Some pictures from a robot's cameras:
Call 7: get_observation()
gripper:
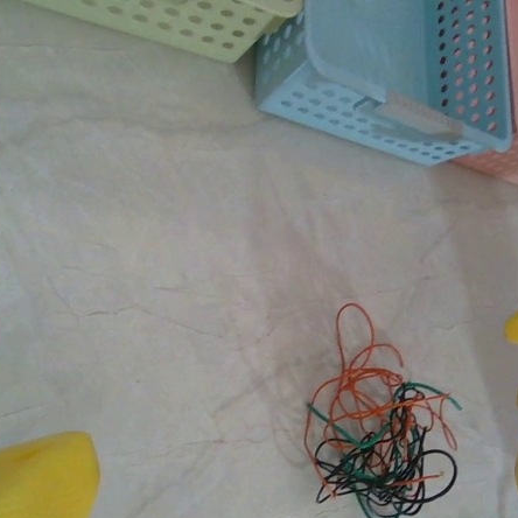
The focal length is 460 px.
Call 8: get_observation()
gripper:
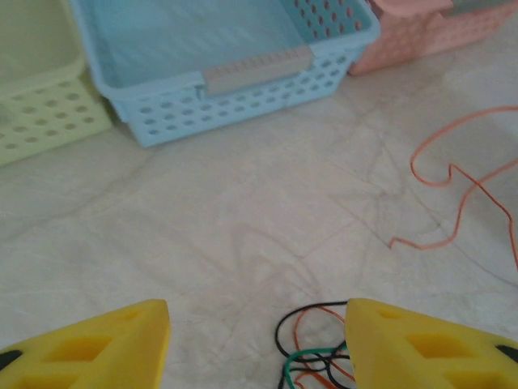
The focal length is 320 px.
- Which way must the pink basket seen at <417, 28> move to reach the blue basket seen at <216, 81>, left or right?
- Left.
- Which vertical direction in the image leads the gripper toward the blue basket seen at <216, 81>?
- Up.
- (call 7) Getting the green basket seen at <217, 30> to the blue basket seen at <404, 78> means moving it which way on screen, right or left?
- Right.
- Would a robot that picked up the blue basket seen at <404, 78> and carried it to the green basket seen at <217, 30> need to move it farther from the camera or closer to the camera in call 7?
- Closer.
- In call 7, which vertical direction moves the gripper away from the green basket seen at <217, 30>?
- Down.
